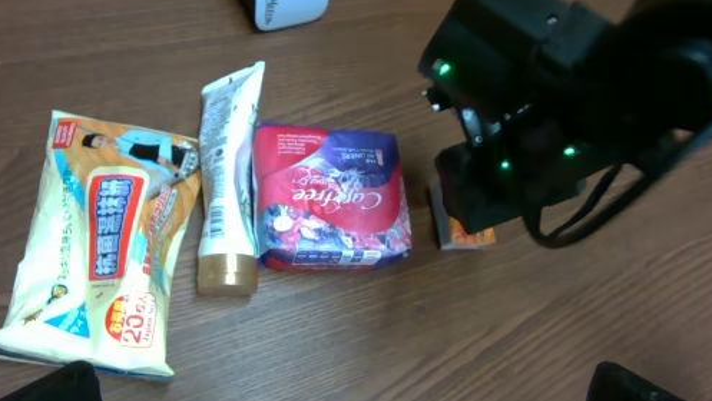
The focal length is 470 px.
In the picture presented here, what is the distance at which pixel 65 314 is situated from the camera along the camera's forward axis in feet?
1.041

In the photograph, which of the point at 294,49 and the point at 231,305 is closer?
the point at 231,305

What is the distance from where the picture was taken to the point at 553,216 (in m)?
0.533

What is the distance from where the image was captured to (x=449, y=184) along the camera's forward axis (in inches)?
13.83

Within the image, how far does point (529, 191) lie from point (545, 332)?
0.223 metres

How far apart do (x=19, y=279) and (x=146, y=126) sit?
0.555ft

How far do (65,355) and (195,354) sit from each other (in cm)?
9.3

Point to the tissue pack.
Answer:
(470, 234)

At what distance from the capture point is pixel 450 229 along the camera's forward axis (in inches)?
17.96

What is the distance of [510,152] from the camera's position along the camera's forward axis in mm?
306

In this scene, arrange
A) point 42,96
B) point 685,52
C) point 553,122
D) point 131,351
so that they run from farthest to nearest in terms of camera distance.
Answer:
point 42,96 → point 131,351 → point 553,122 → point 685,52

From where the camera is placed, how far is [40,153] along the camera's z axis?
38.8 centimetres

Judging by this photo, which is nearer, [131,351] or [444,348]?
[131,351]

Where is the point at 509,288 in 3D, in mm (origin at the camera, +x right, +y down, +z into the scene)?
(156, 90, 478)

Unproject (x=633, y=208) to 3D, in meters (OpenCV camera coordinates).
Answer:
(0.338, 0.010, 0.579)

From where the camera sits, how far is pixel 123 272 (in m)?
0.327

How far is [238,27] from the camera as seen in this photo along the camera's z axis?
506 mm

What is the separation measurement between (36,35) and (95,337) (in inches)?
11.97
